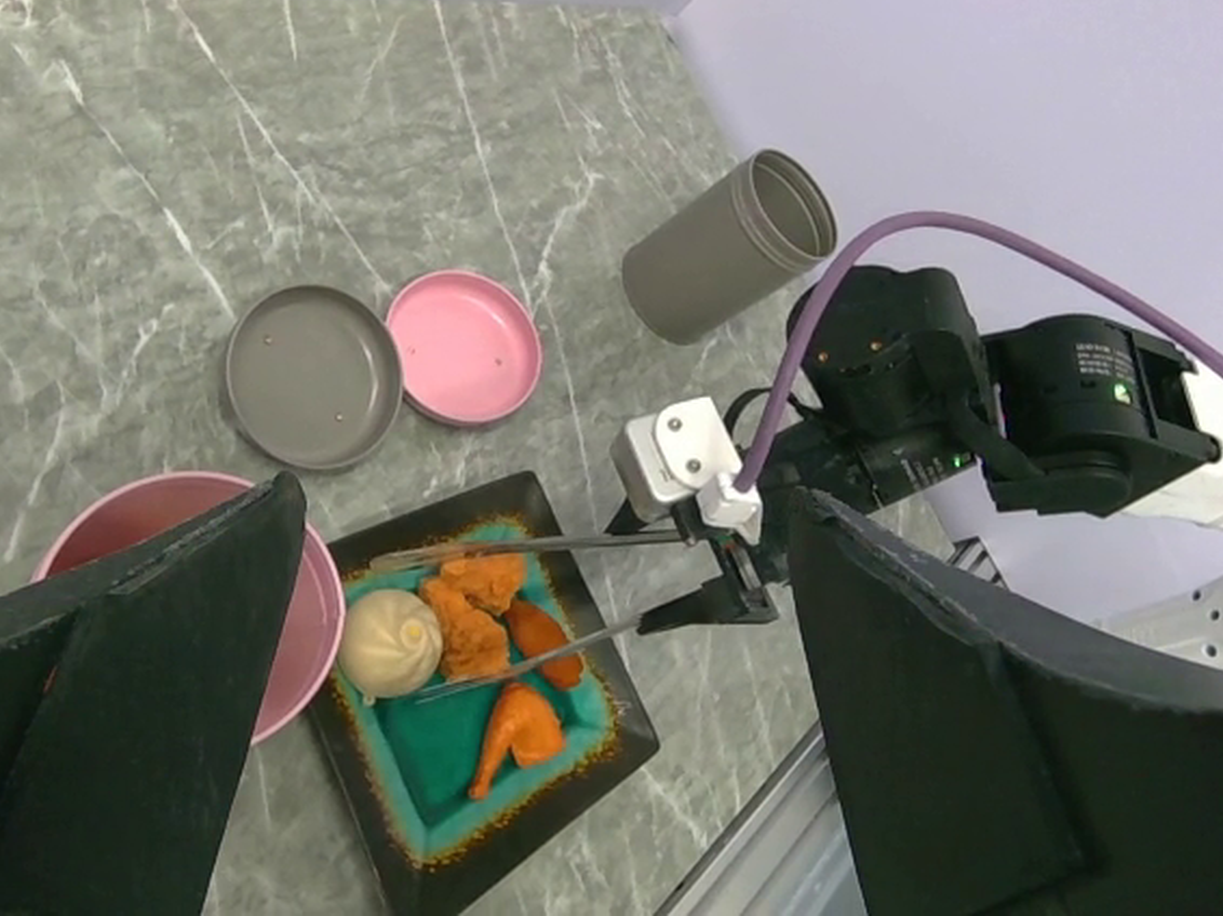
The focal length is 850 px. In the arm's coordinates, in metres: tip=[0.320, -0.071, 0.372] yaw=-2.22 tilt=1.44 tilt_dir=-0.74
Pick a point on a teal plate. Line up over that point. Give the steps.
Teal plate: pixel (402, 755)
Going straight down, the gripper lands at: (140, 739)
Error right in the picture ≈ 0.135 m
Error up in the picture ≈ 0.004 m
Picture right, in the arm's axes = (cos(yaw), sin(yaw)) = (cos(-2.22), sin(-2.22)) = (-0.605, -0.797)
Picture up, in the arm's axes = (-sin(yaw), cos(yaw)) = (0.797, -0.605)
Move = error right · picture right + error up · picture up = 0.135 · (-0.605, -0.797) + 0.004 · (0.797, -0.605) = (-0.078, -0.110) m
Target = tip + move = (0.320, -0.071) + (-0.078, -0.110) = (0.242, -0.181) m
Length of the move = √((-0.078)² + (-0.110)²) = 0.135 m
Lined up before the move (within 0.02 m)? 0.135 ≥ 0.02, so no
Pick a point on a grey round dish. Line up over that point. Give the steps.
Grey round dish: pixel (312, 366)
Going straight down, the gripper lands at: (140, 739)
Error right in the picture ≈ 0.042 m
Error up in the picture ≈ 0.220 m
Picture right, in the arm's axes = (cos(yaw), sin(yaw)) = (cos(-2.22), sin(-2.22)) = (-0.605, -0.797)
Picture up, in the arm's axes = (-sin(yaw), cos(yaw)) = (0.797, -0.605)
Move = error right · picture right + error up · picture up = 0.042 · (-0.605, -0.797) + 0.220 · (0.797, -0.605) = (0.150, -0.167) m
Target = tip + move = (0.320, -0.071) + (0.150, -0.167) = (0.470, -0.238) m
Length of the move = √(0.150² + (-0.167)²) = 0.224 m
Lined up before the move (within 0.02 m)? 0.224 ≥ 0.02, so no
